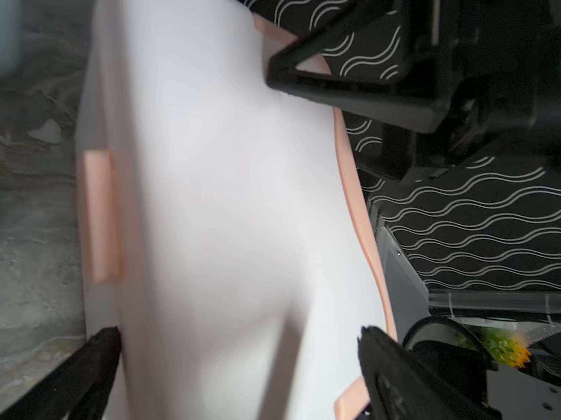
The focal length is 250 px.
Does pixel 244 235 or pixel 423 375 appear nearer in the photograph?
pixel 423 375

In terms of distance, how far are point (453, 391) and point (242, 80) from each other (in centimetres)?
13.0

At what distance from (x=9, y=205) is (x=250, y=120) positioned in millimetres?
175

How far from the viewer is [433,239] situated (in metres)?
0.563

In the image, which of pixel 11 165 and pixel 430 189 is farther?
pixel 430 189

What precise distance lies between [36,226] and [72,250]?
0.027 metres

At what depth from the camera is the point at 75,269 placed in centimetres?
16.7

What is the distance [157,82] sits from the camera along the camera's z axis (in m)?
0.088

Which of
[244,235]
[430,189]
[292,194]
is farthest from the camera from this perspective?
[430,189]

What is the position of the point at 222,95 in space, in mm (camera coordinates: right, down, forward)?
(-27, -48, 109)

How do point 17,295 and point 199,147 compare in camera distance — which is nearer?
point 199,147

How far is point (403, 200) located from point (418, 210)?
0.110ft

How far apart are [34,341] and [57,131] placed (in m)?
0.143

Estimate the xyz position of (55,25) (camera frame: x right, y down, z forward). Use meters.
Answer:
(-0.195, -0.150, 0.186)

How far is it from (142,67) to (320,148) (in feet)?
0.347

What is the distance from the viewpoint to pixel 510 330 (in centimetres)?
60.9

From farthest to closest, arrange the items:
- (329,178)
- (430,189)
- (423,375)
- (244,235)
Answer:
(430,189) > (329,178) > (244,235) > (423,375)

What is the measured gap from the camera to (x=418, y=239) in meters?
0.579

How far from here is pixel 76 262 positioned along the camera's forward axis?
0.168 metres

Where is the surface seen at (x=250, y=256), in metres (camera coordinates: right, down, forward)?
(-0.013, 0.018, 0.104)

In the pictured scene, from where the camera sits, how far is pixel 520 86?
131mm

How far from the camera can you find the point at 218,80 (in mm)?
109

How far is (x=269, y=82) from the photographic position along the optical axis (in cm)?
13.5
